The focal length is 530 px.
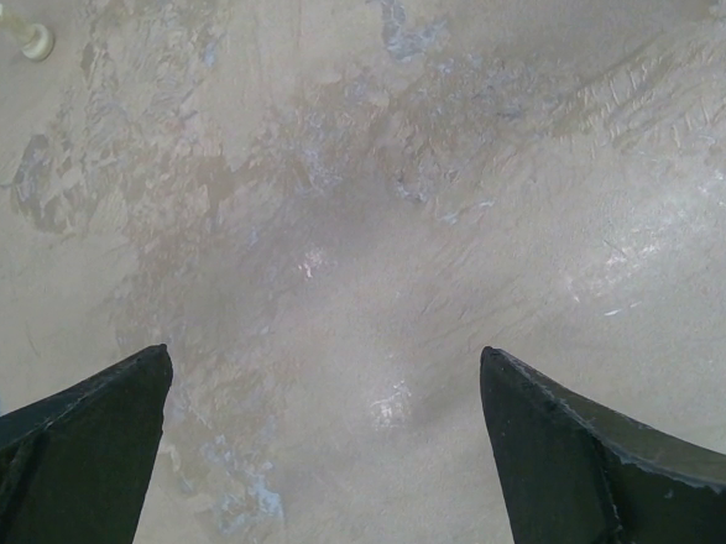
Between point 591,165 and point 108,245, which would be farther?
point 108,245

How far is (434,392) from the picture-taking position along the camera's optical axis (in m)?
0.25

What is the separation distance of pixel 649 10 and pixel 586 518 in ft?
0.79

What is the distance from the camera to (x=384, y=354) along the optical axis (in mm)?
264

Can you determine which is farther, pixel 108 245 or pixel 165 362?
pixel 108 245

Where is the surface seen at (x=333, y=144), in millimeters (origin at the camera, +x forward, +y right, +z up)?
(284, -16, 68)

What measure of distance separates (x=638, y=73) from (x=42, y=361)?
1.230 ft

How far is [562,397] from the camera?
10.4cm

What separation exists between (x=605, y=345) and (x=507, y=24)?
0.16 meters

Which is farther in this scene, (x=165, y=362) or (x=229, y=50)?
(x=229, y=50)

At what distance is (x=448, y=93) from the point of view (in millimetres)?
266

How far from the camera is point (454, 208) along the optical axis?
0.26 m

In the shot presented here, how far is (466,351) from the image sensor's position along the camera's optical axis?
251 mm

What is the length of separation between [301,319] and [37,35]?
275mm

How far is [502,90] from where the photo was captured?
25.7 cm

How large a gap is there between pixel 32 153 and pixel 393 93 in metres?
0.26

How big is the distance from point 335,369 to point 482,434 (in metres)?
0.08

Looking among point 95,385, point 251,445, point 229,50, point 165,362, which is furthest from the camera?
point 229,50

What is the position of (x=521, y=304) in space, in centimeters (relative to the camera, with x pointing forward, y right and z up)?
(24.5, 7.2, -1.5)

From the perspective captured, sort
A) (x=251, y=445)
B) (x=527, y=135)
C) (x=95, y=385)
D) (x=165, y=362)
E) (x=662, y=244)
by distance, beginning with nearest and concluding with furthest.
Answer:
(x=95, y=385) → (x=165, y=362) → (x=662, y=244) → (x=527, y=135) → (x=251, y=445)

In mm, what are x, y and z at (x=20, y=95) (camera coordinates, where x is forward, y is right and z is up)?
(366, -242, 124)

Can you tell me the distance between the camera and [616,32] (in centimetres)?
24.2

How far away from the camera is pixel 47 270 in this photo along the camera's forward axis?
1.124 feet
